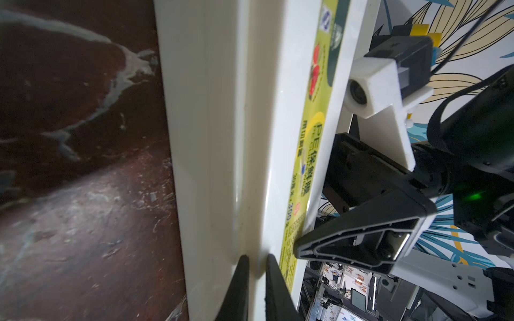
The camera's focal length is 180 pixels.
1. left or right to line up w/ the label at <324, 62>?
right
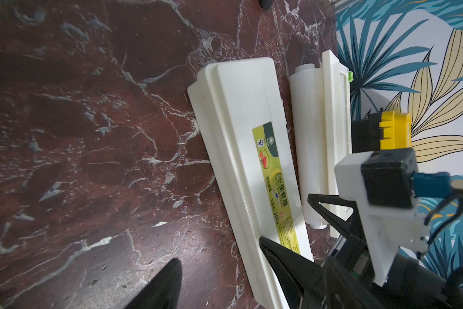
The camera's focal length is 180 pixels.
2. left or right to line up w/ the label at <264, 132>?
right
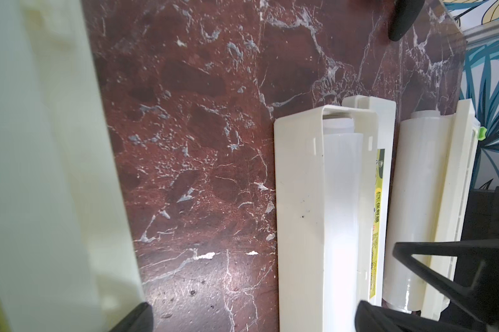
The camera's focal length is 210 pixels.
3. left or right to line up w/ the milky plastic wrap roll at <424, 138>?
right
